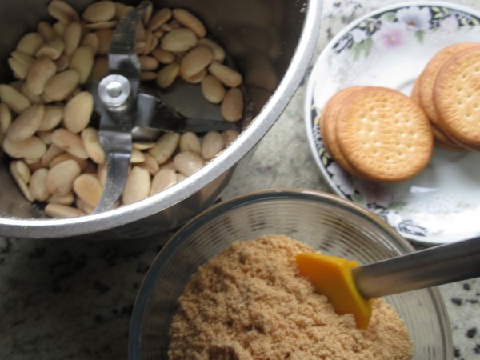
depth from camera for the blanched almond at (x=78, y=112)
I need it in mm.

434 millimetres

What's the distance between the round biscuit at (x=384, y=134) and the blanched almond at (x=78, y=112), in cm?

17.5 centimetres

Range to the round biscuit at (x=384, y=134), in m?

0.444 metres

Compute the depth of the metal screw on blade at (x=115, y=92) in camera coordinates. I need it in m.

0.423 metres

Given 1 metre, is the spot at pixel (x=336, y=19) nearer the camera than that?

yes

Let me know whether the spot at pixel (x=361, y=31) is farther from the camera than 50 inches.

no

